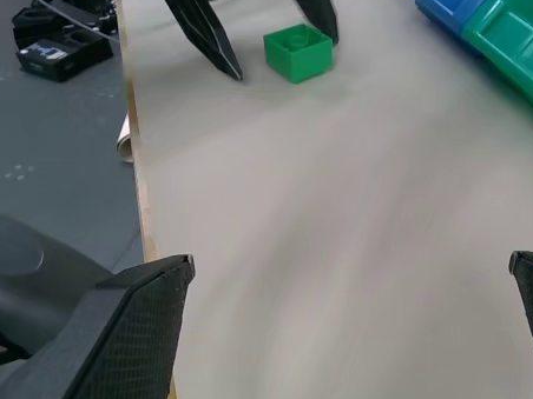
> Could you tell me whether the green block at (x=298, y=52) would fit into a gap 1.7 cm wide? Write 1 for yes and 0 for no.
0
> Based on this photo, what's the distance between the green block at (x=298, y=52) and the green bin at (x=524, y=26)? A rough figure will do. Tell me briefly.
Approximately 12 cm.
